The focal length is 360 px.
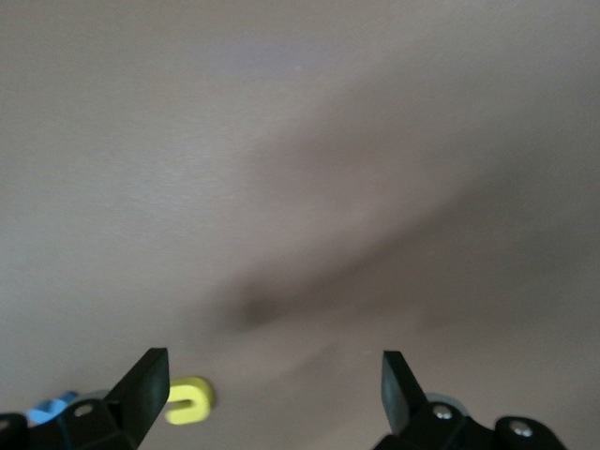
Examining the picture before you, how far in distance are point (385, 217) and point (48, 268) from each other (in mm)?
179

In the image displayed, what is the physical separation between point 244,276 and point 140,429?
82mm

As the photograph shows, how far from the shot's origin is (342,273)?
18.4 centimetres

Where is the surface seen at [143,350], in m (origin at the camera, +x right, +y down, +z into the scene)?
(-0.087, 0.068, 0.199)

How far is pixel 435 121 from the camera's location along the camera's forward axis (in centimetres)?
16.7

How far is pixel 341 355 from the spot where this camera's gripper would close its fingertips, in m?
0.045

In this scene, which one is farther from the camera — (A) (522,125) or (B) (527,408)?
(B) (527,408)

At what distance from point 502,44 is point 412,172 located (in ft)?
0.221

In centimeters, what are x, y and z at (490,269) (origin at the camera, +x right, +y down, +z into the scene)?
(9.4, 2.1, 18.0)

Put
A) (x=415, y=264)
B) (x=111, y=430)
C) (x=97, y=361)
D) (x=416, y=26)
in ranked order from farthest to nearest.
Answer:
(x=97, y=361) → (x=415, y=264) → (x=416, y=26) → (x=111, y=430)

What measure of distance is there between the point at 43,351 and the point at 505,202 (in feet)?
0.846

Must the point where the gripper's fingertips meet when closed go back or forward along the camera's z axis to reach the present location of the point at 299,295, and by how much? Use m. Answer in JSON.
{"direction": "forward", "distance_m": 0.024}

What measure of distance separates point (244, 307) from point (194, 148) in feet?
0.277

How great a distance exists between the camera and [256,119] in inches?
6.74

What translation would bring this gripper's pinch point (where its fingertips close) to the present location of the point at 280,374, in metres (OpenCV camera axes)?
(-0.001, 0.021, 0.034)

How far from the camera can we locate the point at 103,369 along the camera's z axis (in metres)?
0.202

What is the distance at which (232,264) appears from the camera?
0.186 m

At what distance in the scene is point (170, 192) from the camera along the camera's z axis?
7.10 inches

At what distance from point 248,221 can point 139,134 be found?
6.8 cm

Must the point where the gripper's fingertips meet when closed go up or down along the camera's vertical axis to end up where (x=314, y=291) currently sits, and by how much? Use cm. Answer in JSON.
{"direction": "up", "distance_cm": 2.7}

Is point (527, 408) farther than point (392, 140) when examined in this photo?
Yes

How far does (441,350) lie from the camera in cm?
19.0

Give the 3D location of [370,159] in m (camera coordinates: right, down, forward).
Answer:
(0.032, -0.032, 0.172)

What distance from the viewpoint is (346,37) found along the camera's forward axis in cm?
16.2

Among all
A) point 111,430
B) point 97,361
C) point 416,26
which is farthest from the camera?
point 97,361

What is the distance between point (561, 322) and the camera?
0.184 metres

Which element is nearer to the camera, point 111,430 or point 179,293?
point 111,430
